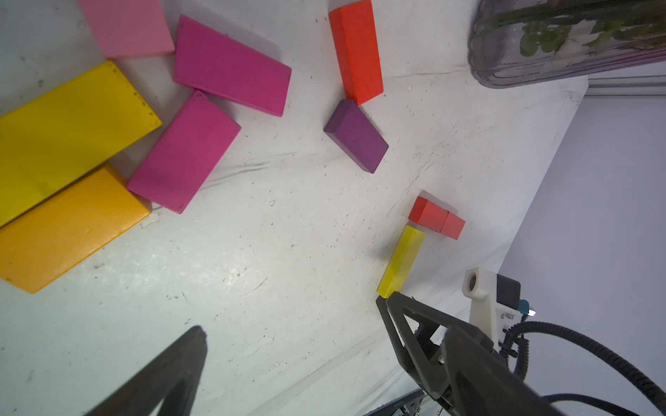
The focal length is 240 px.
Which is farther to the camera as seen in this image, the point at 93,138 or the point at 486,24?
the point at 486,24

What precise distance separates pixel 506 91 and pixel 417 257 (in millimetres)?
248

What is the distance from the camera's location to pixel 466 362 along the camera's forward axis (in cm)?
8.2

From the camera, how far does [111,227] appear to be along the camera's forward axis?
0.387ft

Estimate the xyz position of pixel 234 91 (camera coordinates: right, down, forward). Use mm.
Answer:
(-55, -60, 130)

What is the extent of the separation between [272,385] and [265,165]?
0.22 metres

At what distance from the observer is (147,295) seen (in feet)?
0.49

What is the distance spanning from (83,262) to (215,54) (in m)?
0.13

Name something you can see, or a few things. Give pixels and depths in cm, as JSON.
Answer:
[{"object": "orange block", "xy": [66, 231], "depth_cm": 10.9}, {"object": "pink block", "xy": [125, 22], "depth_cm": 9.8}, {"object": "yellow block", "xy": [66, 131], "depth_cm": 9.9}, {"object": "purple block", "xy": [356, 136], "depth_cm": 19.0}, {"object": "orange-red block", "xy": [356, 52], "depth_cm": 16.7}]

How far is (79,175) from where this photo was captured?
4.15 inches

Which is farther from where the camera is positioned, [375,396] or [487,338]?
[375,396]

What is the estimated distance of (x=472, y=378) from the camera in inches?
3.14

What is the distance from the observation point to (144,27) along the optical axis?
0.10 meters

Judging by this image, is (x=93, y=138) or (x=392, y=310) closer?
(x=93, y=138)

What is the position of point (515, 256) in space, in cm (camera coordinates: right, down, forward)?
(44.7, 11.2, 59.8)

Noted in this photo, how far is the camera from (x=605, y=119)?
0.53 metres

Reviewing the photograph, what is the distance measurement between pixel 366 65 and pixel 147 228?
17.8cm

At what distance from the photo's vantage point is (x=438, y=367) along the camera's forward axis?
22.1cm
